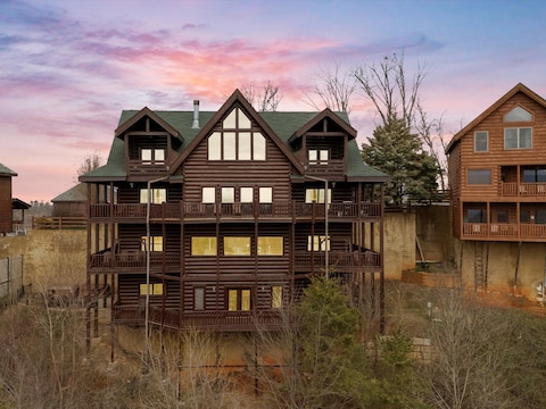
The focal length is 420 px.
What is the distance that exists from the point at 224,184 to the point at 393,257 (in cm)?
1611

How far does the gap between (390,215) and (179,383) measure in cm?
2105

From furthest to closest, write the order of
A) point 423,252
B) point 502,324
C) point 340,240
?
point 423,252, point 340,240, point 502,324

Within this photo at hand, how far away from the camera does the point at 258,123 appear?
24.9 metres

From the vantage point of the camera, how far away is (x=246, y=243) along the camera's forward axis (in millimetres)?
25664

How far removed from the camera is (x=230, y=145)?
25145 mm

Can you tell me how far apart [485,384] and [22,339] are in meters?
23.7

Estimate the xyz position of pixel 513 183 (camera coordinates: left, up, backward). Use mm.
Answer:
(-17569, 1546, -31887)

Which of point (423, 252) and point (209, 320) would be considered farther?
point (423, 252)

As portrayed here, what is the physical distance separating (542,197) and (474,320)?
49.4ft

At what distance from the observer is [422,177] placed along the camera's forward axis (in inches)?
1429

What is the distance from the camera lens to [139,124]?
2489 centimetres

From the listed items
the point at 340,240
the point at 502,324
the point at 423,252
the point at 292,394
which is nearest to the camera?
the point at 292,394

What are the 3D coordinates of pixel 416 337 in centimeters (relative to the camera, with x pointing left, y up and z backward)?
(-799, -747, -2391)

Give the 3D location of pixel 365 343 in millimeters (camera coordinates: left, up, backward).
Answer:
(-4652, -7047, -21468)

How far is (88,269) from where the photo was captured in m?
23.3

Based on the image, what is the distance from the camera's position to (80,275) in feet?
108

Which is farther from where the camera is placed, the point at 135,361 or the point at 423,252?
the point at 423,252

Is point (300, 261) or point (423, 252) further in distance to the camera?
point (423, 252)

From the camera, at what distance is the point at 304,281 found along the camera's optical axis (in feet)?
87.9

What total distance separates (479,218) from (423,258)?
536 centimetres

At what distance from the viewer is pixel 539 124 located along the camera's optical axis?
3163 cm

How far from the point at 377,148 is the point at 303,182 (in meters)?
14.0
